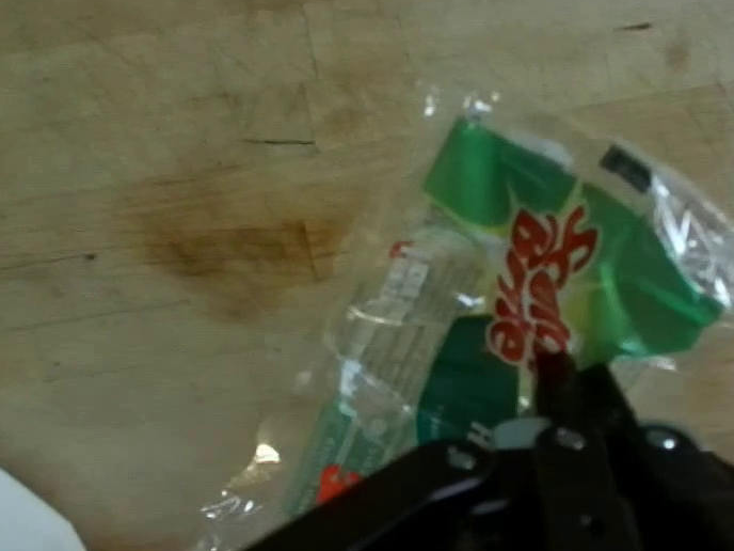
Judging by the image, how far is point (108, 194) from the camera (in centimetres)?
28.1

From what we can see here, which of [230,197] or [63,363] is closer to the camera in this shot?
[230,197]

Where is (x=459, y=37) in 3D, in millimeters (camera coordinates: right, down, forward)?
(30, -77, 257)

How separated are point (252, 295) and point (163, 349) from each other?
0.04 m

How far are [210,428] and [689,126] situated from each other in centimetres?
21.2

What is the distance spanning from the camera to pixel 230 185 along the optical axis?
0.28 meters

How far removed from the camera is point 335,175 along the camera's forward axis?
0.901 ft

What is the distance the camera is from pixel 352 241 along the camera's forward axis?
28.3 centimetres

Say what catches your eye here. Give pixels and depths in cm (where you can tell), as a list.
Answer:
- tabletop (57,148): 27.6 cm
- printed plastic wrapper (509,276)

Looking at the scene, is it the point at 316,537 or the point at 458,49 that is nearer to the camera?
the point at 316,537

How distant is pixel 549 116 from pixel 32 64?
17.0 centimetres

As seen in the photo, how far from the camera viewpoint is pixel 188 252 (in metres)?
0.29

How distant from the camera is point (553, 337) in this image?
0.16m

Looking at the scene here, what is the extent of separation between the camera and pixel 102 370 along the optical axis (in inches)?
12.04

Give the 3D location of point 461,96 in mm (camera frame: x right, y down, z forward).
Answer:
(32, -59, 263)

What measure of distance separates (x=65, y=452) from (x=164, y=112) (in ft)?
0.48

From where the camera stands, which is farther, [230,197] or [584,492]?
[230,197]

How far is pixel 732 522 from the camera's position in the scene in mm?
93
